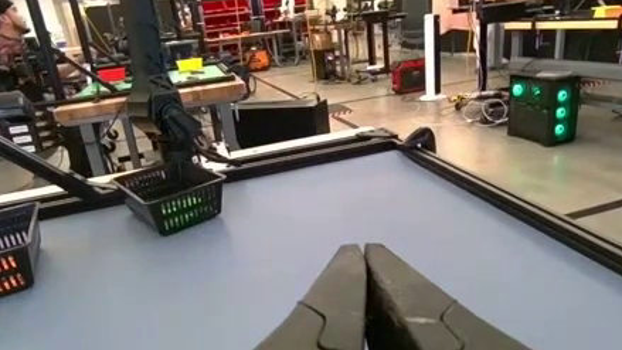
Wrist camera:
Comparing point 286,40 and point 543,94, the more distant object is point 286,40.
Comparing point 26,196 and point 286,58, the more distant object is point 286,58.
Comparing point 105,346 and point 293,279, the more distant object is point 293,279.
In camera coordinates, point 469,336 has a depth of 0.06m.
The actual distance between point 286,58 and point 469,336 is close to 5.10m.
Taking depth into account, point 543,94 and point 293,279 are 3.24m apart.
